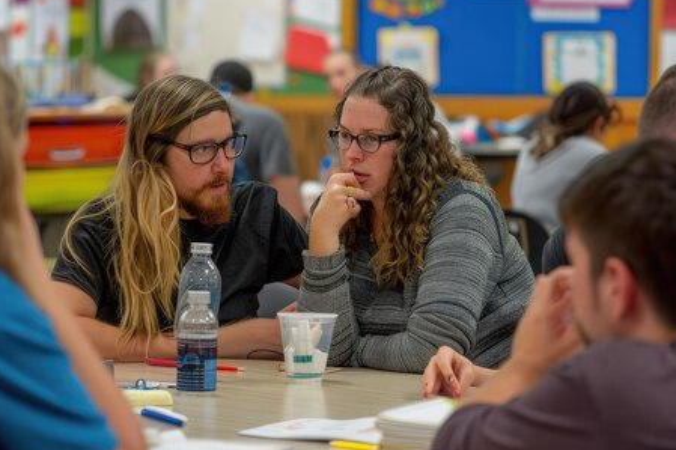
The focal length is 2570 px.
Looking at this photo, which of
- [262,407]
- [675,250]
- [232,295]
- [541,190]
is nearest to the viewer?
[675,250]

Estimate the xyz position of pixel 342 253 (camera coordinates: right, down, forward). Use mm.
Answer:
(9, 59, 5343)

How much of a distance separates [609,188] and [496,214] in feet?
7.67

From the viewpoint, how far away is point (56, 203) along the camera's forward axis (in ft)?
36.9

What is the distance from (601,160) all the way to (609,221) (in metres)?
0.19

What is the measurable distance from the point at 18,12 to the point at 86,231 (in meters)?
10.3

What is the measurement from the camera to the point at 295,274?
5.91 metres

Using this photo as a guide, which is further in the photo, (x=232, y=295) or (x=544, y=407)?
(x=232, y=295)

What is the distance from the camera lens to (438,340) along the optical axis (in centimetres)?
509

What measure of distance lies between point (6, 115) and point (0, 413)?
0.38 m

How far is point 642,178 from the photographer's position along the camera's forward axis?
10.3 feet

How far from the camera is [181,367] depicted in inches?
184

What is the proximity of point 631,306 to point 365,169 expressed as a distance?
93.6 inches

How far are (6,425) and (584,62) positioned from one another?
1373 centimetres

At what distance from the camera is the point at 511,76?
1661 cm

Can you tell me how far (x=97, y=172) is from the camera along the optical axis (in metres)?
11.8

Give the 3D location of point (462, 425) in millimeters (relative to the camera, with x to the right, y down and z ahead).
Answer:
(162, 259, 3330)

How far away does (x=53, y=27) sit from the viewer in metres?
16.5

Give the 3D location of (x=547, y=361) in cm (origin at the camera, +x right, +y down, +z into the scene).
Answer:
(29, 19, 359)

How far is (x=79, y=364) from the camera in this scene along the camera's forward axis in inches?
125

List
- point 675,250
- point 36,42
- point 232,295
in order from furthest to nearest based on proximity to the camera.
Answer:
1. point 36,42
2. point 232,295
3. point 675,250

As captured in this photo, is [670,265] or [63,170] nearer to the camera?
[670,265]

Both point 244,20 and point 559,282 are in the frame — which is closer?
point 559,282
